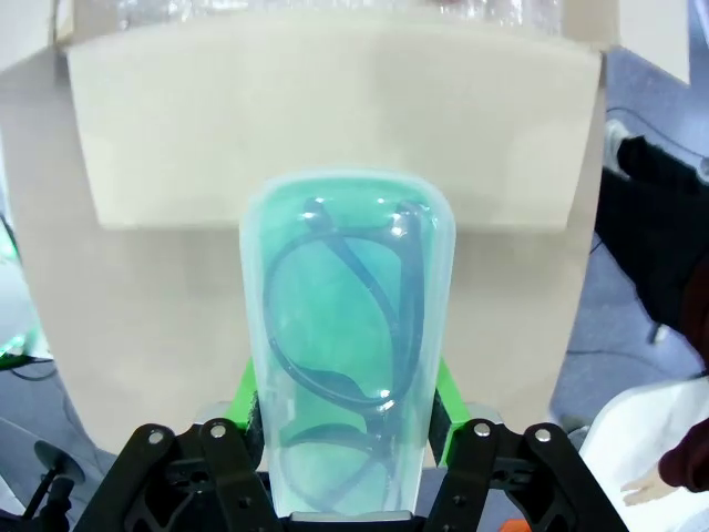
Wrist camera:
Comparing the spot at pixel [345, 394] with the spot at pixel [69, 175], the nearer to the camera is the spot at pixel [345, 394].
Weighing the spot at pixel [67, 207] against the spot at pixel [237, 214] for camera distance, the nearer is the spot at pixel [237, 214].
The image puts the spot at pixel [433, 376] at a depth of 11.7 centimeters.
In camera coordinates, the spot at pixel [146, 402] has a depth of 40.9 centimeters.
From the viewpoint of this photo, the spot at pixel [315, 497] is 12.6 centimeters away.
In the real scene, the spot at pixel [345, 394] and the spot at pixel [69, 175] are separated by 35.6 centimeters, point to point.
